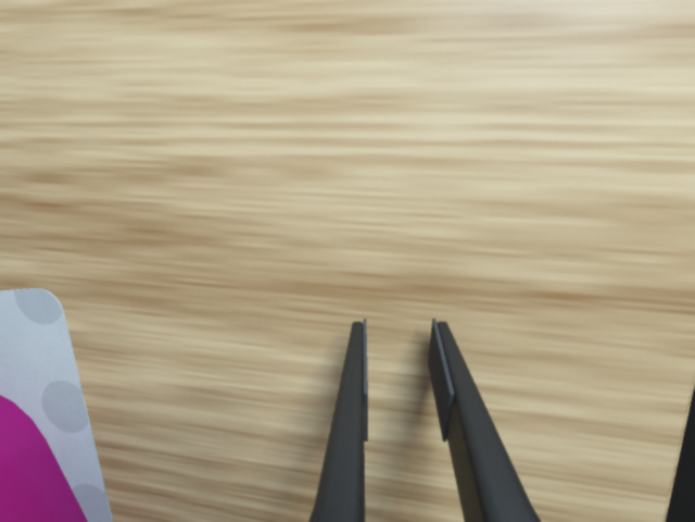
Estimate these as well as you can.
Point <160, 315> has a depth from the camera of 0.134 meters.
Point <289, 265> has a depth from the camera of 0.122 meters.
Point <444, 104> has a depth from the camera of 0.107 meters.
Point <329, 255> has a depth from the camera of 0.120 meters.
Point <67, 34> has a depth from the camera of 0.122 meters.
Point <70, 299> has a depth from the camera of 0.139 meters.
